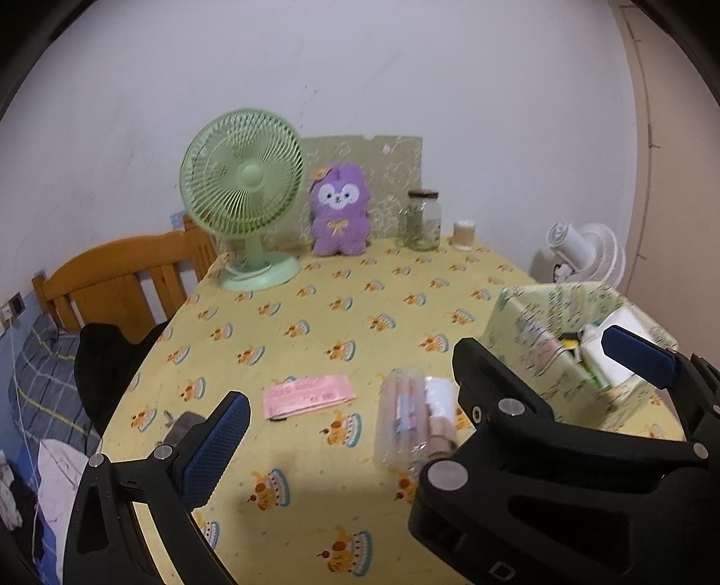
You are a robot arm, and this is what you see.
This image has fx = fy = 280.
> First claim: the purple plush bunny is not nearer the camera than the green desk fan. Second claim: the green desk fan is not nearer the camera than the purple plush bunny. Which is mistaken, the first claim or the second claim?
The second claim
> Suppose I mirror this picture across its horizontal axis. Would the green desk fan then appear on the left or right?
Left
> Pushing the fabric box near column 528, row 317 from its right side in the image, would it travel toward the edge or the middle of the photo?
The middle
